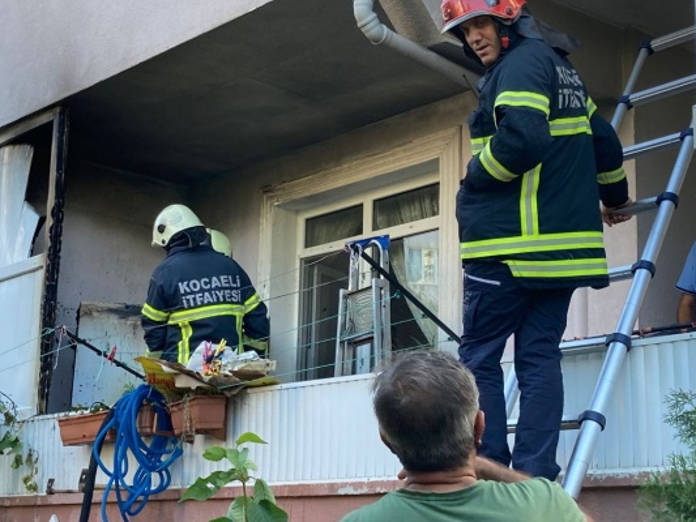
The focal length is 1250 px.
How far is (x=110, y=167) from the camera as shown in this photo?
30.8ft

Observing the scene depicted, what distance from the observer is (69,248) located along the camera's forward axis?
9177 millimetres

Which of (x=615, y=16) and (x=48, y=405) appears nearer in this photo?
(x=615, y=16)

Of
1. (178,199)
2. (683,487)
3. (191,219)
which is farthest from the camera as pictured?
(178,199)

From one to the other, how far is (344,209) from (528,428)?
4.63 meters

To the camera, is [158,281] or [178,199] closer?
[158,281]

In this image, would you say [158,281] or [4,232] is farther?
[4,232]

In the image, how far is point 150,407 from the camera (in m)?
6.55

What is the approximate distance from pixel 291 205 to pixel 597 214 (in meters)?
4.61

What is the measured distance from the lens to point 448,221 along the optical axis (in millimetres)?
7472

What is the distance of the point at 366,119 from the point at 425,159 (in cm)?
59

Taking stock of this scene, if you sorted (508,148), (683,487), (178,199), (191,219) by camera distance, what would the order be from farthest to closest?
(178,199)
(191,219)
(508,148)
(683,487)

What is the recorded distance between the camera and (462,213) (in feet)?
14.7

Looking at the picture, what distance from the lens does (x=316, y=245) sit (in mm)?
8732

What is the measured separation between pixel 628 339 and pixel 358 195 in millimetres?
4196

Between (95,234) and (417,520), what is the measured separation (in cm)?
717

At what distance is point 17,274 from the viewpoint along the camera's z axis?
8.53 metres

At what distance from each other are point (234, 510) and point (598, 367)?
5.85 feet

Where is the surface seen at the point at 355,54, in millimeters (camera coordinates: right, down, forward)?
(44, -1157, 6975)

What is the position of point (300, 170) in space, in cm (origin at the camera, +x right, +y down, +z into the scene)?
(-33, -63, 864)

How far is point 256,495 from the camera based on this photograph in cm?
557

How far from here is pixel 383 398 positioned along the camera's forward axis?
2.54 metres

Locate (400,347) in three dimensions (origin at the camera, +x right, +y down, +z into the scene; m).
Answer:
(0.32, 0.53, 7.65)
